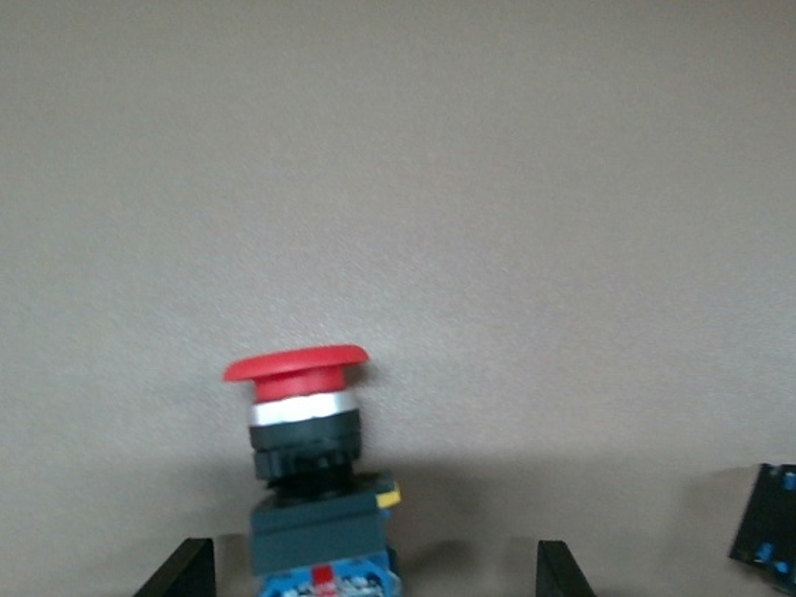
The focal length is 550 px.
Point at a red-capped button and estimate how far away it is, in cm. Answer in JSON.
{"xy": [301, 371], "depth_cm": 14.2}
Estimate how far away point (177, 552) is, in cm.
13.9
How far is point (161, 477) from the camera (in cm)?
15.8
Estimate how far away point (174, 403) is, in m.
0.161
